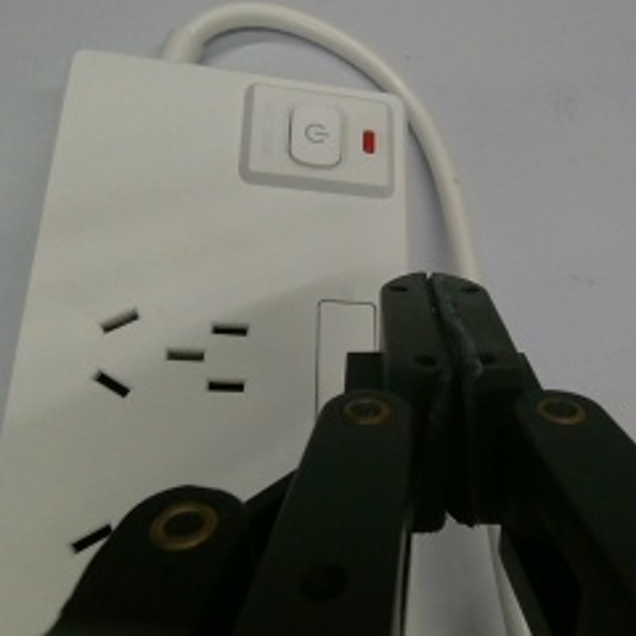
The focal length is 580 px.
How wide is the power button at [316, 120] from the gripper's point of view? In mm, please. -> 13 mm
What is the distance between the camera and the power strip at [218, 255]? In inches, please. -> 5.3 in
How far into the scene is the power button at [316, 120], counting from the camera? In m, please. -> 0.147 m
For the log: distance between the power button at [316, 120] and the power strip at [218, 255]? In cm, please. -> 4.4 cm
